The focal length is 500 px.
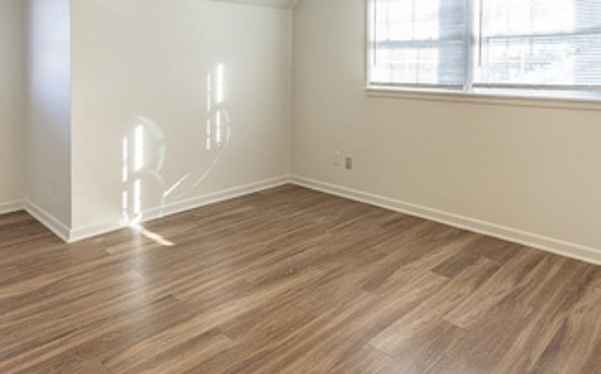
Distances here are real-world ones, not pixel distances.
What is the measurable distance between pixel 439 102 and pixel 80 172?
9.94 ft

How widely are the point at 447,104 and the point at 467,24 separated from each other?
2.18 feet

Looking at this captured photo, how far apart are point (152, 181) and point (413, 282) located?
8.13ft

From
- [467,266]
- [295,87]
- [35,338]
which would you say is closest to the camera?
[35,338]

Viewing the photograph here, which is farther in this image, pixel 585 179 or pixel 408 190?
pixel 408 190

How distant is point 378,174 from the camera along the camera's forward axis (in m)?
4.90

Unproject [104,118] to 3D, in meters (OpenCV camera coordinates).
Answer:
(-1.61, -0.56, 4.05)

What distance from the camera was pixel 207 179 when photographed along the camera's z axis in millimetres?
4971

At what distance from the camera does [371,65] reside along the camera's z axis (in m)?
4.83

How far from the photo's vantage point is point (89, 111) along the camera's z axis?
3938 mm

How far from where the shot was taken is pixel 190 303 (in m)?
2.95

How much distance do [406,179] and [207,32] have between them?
2338 mm

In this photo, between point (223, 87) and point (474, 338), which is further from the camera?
point (223, 87)

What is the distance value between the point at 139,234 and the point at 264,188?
1728mm

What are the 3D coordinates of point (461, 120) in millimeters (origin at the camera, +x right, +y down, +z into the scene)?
(1342, -564, 4208)

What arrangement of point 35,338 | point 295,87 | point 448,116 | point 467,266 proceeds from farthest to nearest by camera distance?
point 295,87
point 448,116
point 467,266
point 35,338

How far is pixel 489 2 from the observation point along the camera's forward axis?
3946mm

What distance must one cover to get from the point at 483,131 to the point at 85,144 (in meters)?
3.19

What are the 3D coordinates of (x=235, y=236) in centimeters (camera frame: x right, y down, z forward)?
(-53, 39, 406)

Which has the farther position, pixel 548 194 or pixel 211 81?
pixel 211 81

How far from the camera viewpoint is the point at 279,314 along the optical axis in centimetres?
283

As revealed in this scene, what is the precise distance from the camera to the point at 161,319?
2.76 m

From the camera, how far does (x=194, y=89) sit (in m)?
4.70
